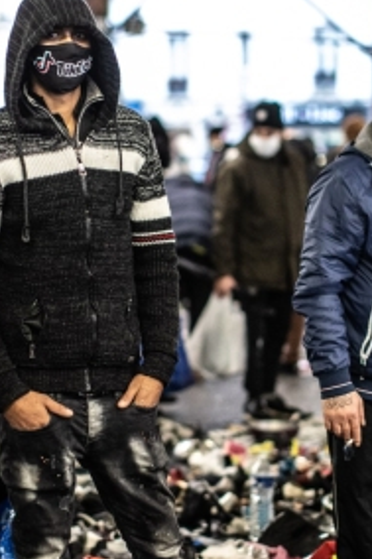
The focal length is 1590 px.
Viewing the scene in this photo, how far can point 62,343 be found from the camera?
4.59 m

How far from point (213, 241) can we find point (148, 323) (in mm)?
6078

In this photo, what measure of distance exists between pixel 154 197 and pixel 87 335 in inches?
19.7

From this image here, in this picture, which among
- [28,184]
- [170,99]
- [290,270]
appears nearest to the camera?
[28,184]

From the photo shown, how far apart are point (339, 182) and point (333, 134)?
20.6m

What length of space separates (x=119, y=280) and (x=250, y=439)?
525 centimetres

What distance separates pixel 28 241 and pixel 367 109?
2185cm

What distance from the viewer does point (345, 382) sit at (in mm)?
5182

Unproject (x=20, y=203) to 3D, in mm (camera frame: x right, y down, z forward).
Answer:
(-476, -218, 4569)

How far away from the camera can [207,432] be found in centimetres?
1002

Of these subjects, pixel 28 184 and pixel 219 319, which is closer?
pixel 28 184

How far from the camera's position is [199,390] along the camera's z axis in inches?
481

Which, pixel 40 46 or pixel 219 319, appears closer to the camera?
pixel 40 46

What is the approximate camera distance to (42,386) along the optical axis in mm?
4607

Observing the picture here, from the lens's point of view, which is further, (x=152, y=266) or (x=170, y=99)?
(x=170, y=99)

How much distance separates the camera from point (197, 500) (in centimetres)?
775

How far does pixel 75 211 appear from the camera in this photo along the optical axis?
460cm

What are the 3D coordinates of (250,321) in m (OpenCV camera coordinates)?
(0.44, 0.29, 10.79)

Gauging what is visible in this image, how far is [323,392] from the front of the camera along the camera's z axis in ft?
17.1

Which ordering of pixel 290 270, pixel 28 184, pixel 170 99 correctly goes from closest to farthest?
pixel 28 184 → pixel 290 270 → pixel 170 99

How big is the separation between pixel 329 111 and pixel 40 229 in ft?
74.5

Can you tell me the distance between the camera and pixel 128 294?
472 cm

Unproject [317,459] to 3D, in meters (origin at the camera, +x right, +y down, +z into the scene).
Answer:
(0.75, 1.02, 9.01)
